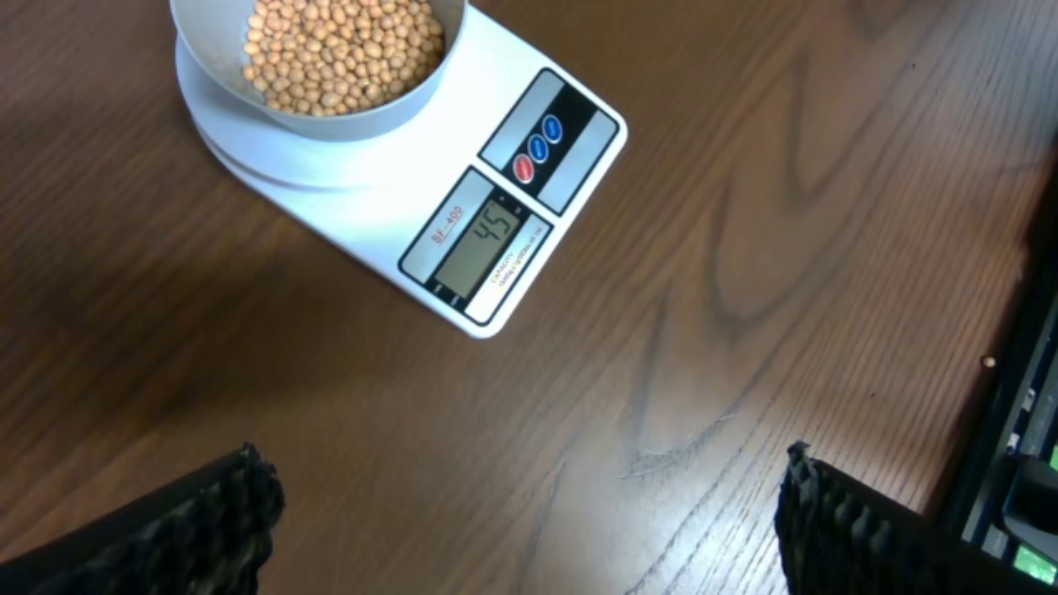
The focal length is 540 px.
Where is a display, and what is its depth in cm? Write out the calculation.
Position in the image: (486, 237)
Edges: (450, 287), (505, 210)
Apparent span = √((505 − 450)² + (287 − 210)²) = 95 px
Actual span ≈ 5.0 cm
Distance = focal length × actual span / apparent span = 540 × 5.0 / 95 = 28.4 cm
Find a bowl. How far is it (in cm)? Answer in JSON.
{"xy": [381, 118], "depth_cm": 22.5}
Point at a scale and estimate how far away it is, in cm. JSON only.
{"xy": [447, 199], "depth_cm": 27.7}
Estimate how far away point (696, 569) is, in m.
0.285
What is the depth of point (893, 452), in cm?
31.3
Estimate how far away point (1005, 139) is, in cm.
36.4
